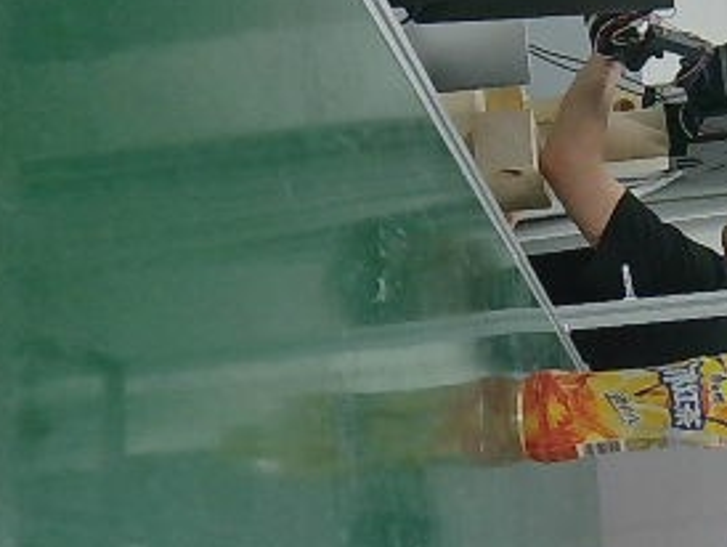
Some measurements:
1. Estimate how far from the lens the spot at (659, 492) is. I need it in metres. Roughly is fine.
1.66 m or so.
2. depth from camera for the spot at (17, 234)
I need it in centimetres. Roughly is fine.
That's 24 cm.
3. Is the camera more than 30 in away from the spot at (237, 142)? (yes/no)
No.
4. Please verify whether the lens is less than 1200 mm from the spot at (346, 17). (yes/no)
Yes.
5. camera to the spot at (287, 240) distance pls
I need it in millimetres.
402 mm or so.
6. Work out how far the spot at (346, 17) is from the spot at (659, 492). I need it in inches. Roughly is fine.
51 in
